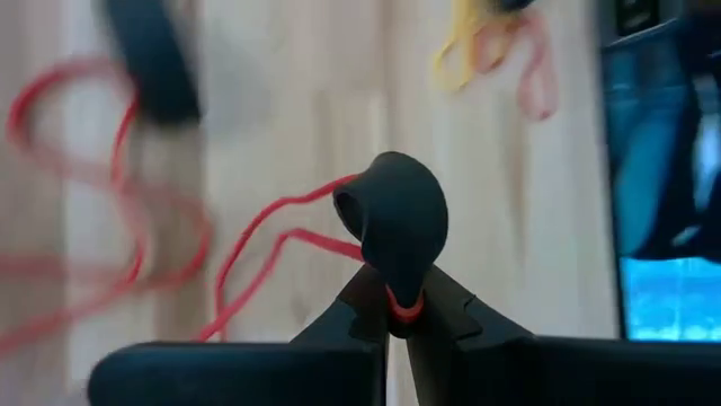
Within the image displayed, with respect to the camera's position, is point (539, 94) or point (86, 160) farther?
point (539, 94)

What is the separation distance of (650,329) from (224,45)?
399mm

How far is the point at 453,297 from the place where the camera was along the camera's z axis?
0.075 metres

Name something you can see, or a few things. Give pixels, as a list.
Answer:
- thin red rubber band (268, 263)
- short thick dark band (393, 214)

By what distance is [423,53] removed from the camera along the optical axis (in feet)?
0.682

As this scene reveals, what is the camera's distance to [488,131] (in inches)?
9.18

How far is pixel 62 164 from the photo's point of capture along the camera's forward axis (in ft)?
0.397

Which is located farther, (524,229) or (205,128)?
(524,229)

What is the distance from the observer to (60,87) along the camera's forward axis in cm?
12.2

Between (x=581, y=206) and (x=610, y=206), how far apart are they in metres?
0.045

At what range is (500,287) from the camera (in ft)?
0.759

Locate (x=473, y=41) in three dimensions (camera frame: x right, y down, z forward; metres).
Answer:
(0.070, -0.105, 0.230)

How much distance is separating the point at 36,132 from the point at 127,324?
0.070 meters

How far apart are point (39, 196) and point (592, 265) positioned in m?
0.339

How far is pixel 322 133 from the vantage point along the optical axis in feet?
0.564

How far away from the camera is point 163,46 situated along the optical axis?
116 mm

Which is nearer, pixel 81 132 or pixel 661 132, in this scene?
pixel 81 132

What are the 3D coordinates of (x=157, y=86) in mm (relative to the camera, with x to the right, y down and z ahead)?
(-68, -40, 119)
